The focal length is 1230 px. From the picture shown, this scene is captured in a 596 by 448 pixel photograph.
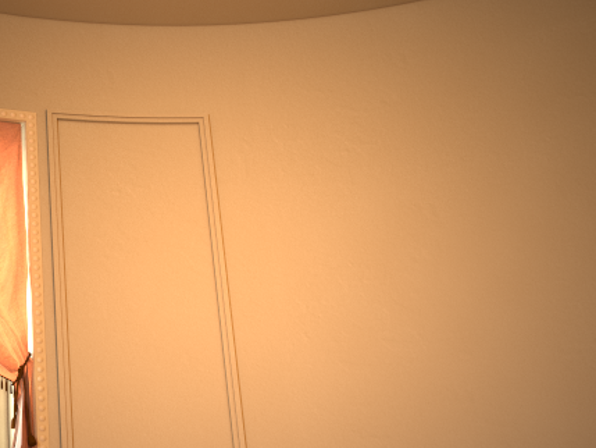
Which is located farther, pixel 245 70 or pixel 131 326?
pixel 245 70

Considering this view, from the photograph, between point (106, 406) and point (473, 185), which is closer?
point (106, 406)

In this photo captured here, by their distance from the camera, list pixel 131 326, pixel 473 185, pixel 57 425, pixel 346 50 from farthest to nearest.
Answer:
pixel 346 50, pixel 473 185, pixel 131 326, pixel 57 425

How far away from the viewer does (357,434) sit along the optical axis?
474cm

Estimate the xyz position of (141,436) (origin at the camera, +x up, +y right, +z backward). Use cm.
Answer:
(-80, -59, -460)

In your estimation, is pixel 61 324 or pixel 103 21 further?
pixel 103 21

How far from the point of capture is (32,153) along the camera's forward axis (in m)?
5.02

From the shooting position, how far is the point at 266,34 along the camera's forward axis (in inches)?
220

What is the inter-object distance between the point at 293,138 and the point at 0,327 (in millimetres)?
1530

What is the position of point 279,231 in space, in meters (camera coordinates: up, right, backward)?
(-0.03, -0.08, -5.12)

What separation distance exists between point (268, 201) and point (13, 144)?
1.09 meters

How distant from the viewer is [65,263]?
4.84 meters

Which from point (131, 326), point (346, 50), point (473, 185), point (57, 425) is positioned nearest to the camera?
point (57, 425)

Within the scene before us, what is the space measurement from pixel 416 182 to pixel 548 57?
2.61 feet

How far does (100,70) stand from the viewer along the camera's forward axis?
5328 mm

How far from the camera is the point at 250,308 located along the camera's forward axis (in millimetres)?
4946

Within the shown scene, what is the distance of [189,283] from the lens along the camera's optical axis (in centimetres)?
495

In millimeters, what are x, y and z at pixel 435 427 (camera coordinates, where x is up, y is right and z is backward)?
(-778, 522, -4748)

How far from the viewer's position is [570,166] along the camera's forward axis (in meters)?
5.14

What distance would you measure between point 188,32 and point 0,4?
2.76ft

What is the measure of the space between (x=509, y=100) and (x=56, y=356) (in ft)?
7.20

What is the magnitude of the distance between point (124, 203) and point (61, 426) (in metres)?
1.01

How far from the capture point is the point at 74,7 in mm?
5322
